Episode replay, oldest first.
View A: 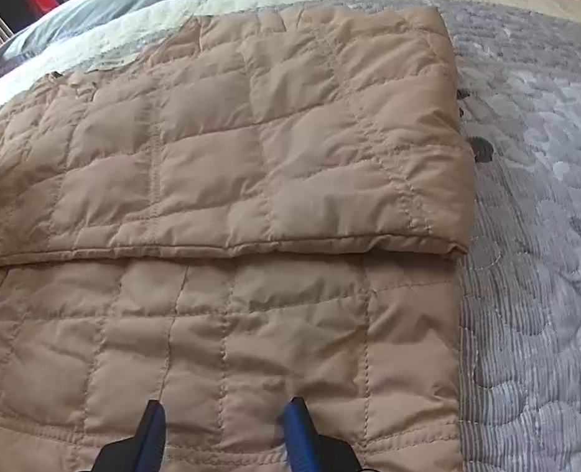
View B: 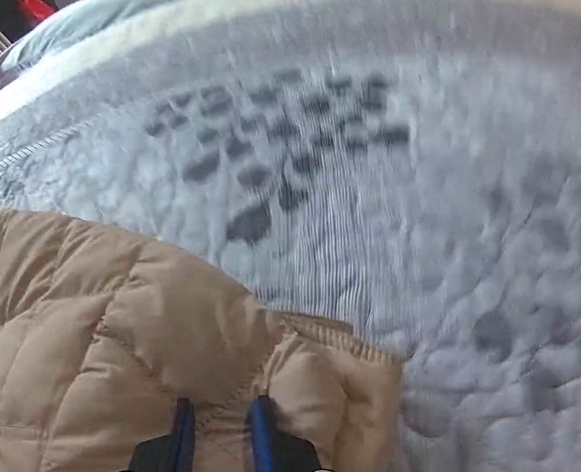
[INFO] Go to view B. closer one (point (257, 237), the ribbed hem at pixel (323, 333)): the ribbed hem at pixel (323, 333)
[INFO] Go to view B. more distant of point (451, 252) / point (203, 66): point (203, 66)
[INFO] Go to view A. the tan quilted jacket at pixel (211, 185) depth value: 16.5 cm
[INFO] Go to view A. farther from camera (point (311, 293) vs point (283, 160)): point (283, 160)
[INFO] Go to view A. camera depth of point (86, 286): 15.3 cm
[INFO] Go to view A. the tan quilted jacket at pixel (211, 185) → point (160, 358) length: 7.8 cm
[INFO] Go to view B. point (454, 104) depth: 23.5 cm
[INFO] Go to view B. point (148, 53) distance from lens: 39.8 cm
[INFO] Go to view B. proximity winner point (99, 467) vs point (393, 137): point (99, 467)
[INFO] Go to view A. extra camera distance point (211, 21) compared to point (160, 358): 18.2 cm
